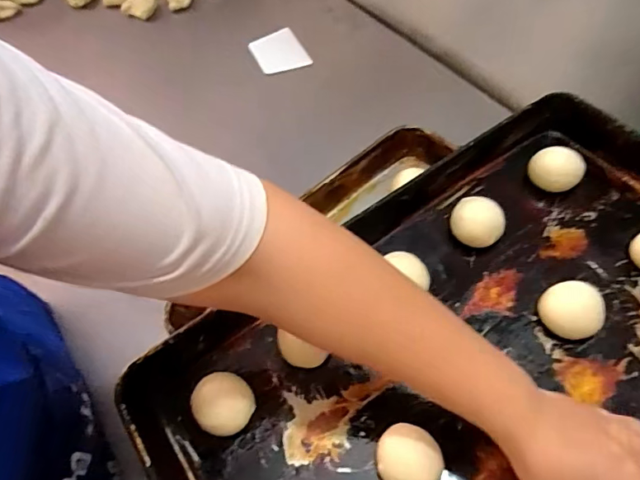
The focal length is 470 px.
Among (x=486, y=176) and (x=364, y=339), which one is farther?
(x=486, y=176)

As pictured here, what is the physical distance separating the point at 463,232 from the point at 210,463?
339 mm

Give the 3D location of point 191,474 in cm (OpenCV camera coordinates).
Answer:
(-11.4, 20.9, 42.4)

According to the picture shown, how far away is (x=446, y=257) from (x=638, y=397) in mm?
214

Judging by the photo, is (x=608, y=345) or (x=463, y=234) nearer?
(x=608, y=345)

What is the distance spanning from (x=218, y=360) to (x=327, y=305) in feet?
0.71

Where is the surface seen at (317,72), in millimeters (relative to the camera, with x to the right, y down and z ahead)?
(-7, -391, 1110)

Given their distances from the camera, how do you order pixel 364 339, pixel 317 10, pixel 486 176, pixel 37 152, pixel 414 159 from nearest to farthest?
1. pixel 37 152
2. pixel 364 339
3. pixel 486 176
4. pixel 414 159
5. pixel 317 10

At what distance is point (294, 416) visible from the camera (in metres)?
0.44

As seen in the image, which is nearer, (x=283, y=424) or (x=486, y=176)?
(x=283, y=424)

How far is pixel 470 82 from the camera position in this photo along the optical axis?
91.6 centimetres

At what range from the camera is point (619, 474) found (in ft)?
1.07

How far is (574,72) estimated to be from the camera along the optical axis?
73.8 cm

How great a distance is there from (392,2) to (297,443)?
3.259 feet

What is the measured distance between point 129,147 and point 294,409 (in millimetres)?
296

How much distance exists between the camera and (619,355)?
0.45m

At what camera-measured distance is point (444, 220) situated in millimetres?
541

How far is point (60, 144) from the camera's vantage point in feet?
0.72

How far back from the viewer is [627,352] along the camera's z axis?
445 mm

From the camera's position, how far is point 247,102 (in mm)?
1050

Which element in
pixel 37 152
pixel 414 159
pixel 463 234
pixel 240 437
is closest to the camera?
pixel 37 152

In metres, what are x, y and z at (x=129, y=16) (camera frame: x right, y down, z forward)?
(-0.445, -0.522, 1.110)

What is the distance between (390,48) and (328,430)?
817 mm
